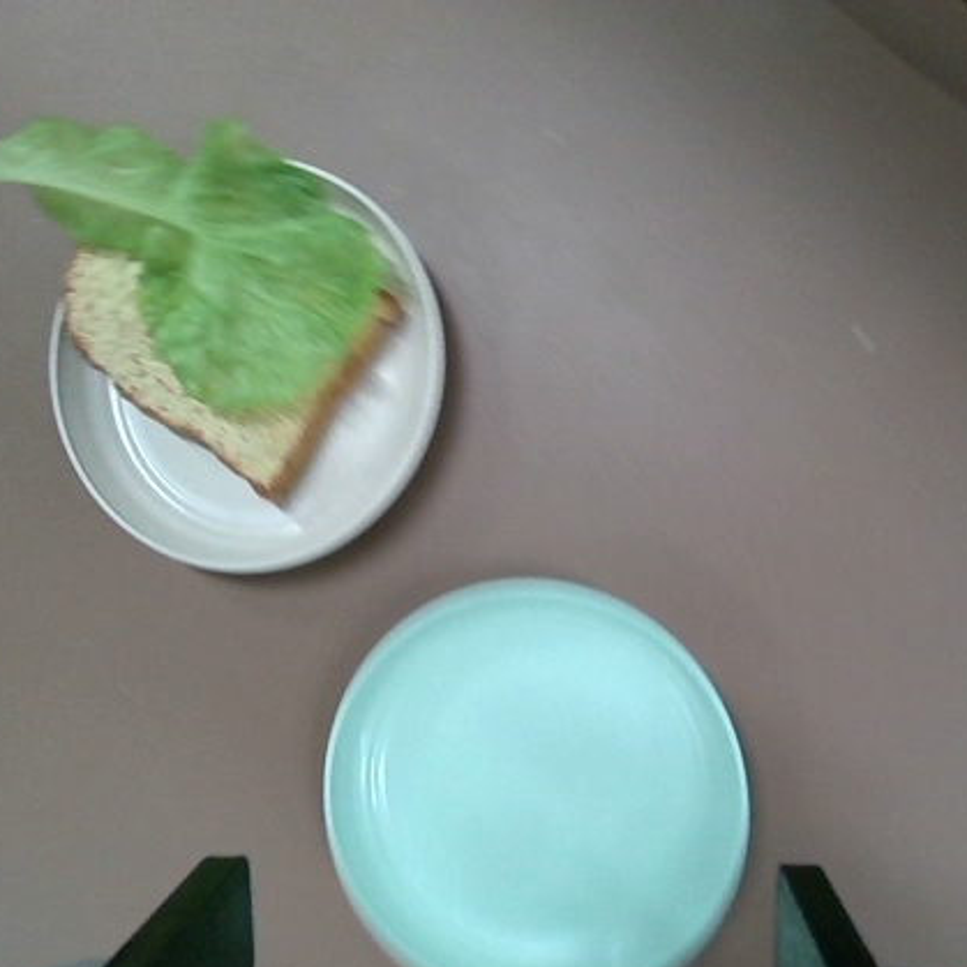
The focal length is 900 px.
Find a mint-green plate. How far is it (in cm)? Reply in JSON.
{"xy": [536, 797], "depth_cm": 43.0}
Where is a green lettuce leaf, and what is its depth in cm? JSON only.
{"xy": [259, 282], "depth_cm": 40.1}
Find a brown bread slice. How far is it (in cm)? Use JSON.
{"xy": [264, 448], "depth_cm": 42.9}
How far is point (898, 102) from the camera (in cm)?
41.0
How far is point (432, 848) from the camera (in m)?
0.436
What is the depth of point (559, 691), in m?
0.426
